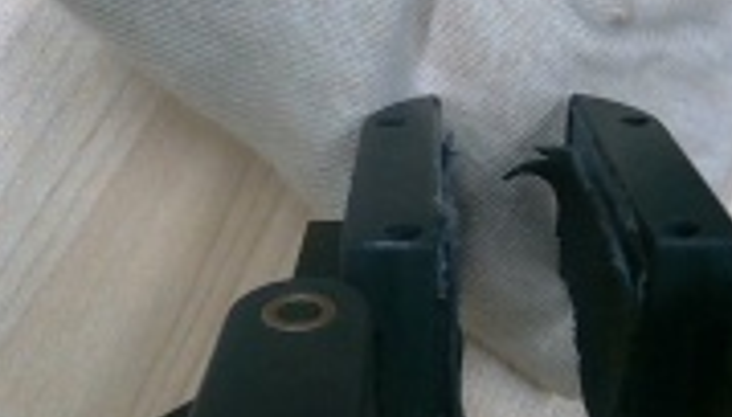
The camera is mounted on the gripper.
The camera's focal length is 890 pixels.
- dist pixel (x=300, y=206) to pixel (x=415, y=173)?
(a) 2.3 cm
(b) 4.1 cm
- b
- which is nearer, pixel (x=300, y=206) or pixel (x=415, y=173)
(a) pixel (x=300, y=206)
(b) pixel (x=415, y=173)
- b
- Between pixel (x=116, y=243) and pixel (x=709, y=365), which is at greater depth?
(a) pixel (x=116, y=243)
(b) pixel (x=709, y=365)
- a
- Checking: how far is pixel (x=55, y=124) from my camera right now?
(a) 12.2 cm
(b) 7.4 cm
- a
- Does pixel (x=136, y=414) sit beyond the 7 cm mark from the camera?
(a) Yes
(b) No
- a
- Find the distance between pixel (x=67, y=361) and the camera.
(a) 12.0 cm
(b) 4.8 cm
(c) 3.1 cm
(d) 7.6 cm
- a
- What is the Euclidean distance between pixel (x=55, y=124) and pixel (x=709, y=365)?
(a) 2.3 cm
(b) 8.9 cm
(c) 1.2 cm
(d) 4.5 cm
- b
